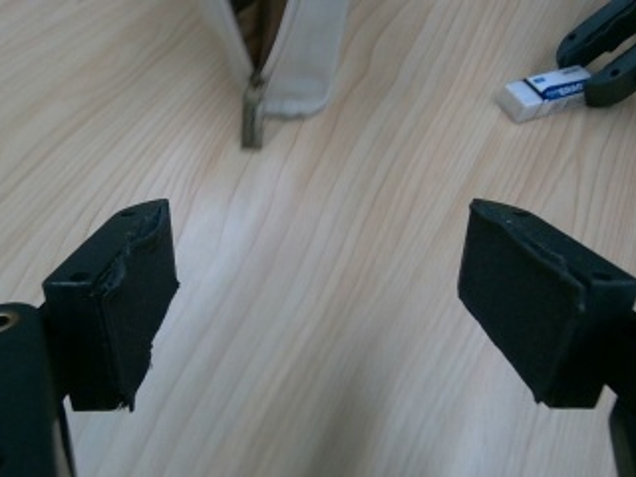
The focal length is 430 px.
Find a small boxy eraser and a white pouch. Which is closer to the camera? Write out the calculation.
Small boxy eraser: at (545, 94), depth ≈ 20.1 cm
White pouch: at (279, 34), depth ≈ 16.7 cm
Depths: 16.7 < 20.1
Closer to the camera: white pouch
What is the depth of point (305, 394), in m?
0.140
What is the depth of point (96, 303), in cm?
7.1
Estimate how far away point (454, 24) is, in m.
0.254
